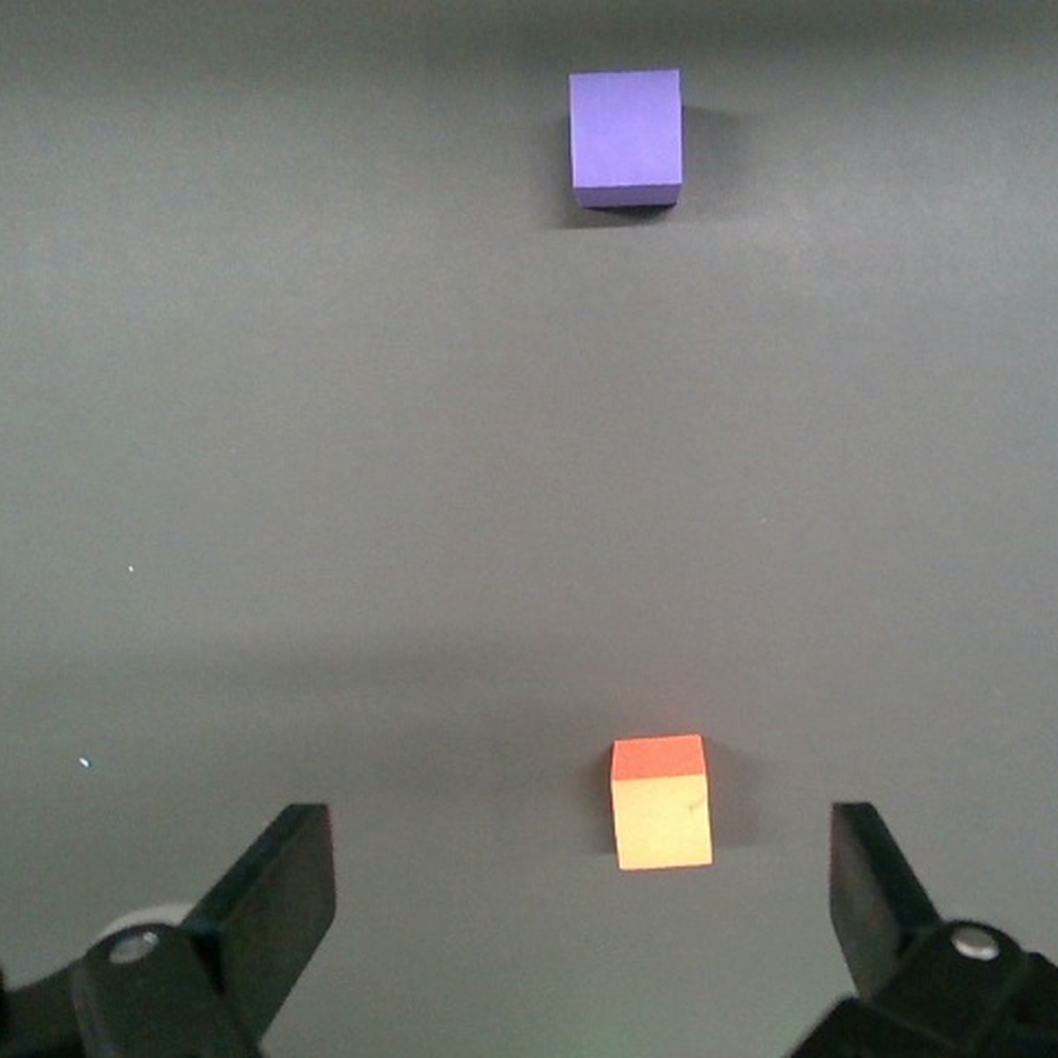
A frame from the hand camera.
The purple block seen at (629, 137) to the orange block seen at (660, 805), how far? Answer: 15.9 inches
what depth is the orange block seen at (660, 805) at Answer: 21.7 inches
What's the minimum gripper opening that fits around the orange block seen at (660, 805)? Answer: 2.5 inches
